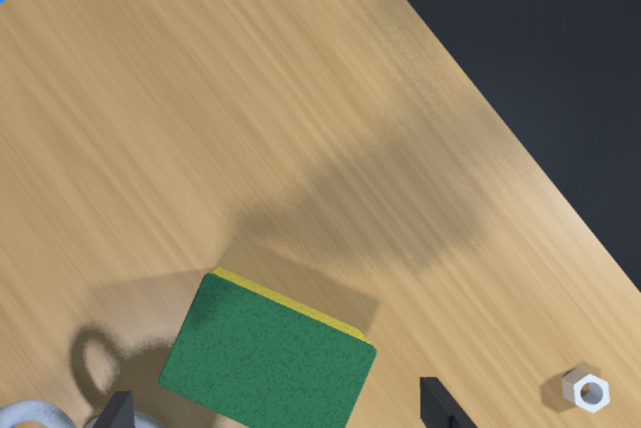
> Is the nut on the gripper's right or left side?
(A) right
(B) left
(A) right
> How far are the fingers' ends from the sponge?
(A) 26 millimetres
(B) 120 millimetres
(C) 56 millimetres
(C) 56 millimetres
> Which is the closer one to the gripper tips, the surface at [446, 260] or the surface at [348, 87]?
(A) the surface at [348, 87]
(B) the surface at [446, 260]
(B) the surface at [446, 260]
